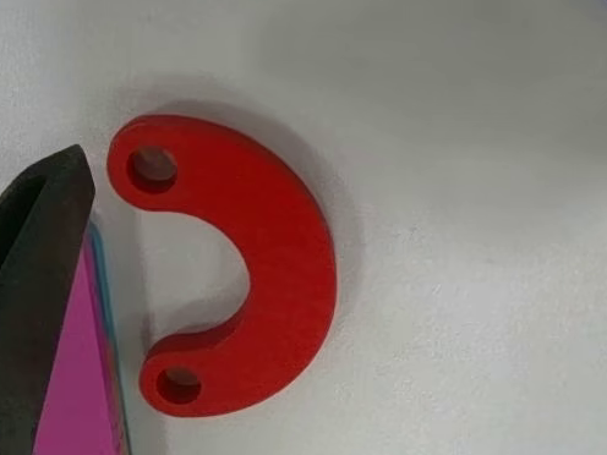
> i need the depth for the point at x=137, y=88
approx. 15.7 cm
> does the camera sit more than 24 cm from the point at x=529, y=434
no
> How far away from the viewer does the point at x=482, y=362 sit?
approx. 17.6 cm
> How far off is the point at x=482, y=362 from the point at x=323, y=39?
approx. 8.0 cm
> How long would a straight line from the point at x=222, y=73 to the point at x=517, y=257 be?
approx. 7.2 cm
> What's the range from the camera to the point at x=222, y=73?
approx. 15.4 cm
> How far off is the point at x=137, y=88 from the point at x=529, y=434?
approx. 11.7 cm
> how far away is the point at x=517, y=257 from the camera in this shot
approx. 16.5 cm
